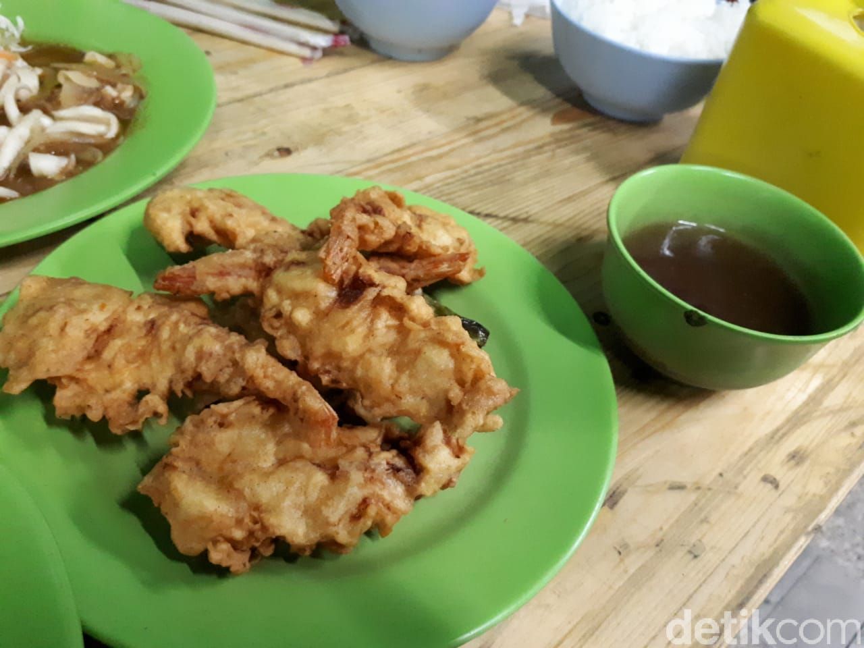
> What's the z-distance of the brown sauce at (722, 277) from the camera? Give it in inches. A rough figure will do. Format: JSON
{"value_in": 14}
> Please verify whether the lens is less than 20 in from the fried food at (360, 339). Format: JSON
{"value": true}
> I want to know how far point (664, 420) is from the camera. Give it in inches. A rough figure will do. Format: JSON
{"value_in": 14}
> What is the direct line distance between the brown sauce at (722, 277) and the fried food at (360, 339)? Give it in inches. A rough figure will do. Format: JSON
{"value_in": 6}
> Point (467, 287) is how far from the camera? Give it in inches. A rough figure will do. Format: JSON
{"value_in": 14}
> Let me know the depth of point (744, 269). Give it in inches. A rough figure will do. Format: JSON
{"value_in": 14}
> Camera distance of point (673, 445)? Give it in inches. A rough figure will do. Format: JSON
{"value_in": 14}
